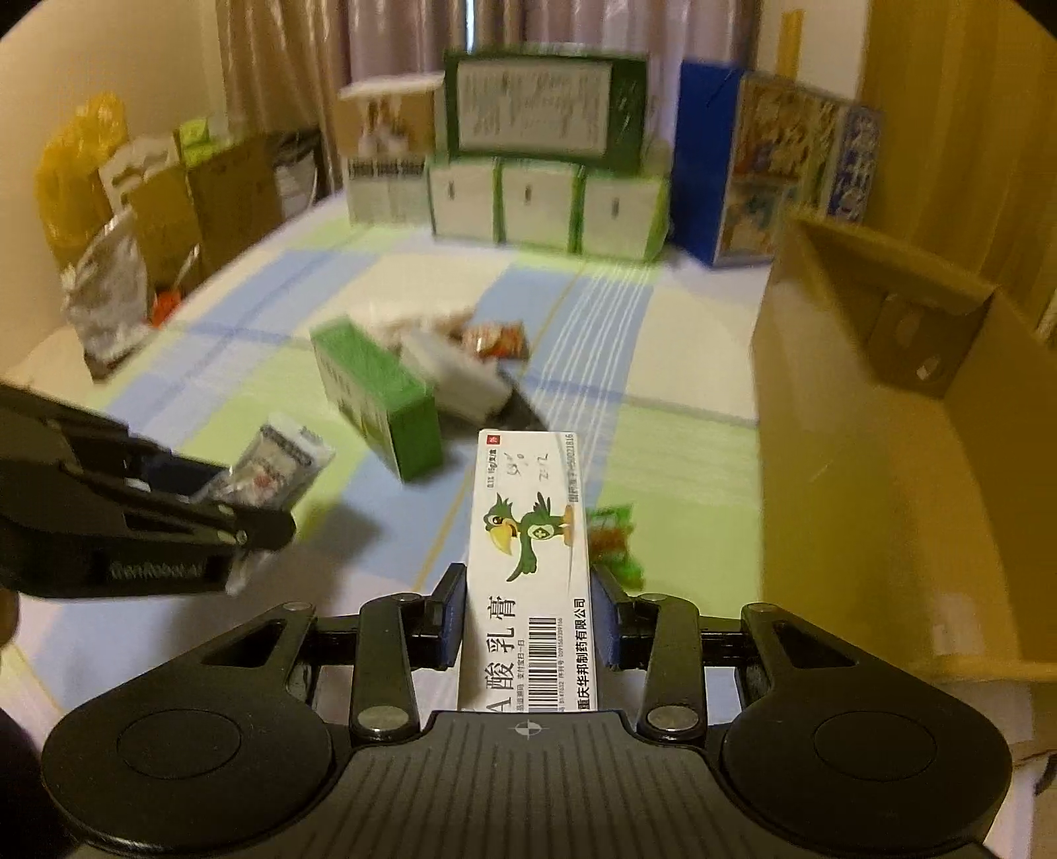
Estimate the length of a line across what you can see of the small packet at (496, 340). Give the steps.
Real size ≈ 4.8 cm
Opposite edges: (461, 340), (526, 340)
Size in pixels = 526 − 461 = 65 px
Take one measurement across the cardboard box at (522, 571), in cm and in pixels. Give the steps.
Real size ≈ 3.4 cm
Opposite edges: (468, 571), (587, 571)
Size in pixels = 587 − 468 = 119 px
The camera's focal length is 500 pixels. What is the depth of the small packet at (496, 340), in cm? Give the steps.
Distance from the camera = focal length × real size / size in pixels = 500 × 4.8 / 65 = 36.9 cm
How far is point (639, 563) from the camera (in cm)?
24.4
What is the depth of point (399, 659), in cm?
7.2
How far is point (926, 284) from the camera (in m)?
0.277
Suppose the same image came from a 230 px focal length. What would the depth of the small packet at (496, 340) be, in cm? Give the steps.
Distance from the camera = focal length × real size / size in pixels = 230 × 4.8 / 65 = 17.0 cm
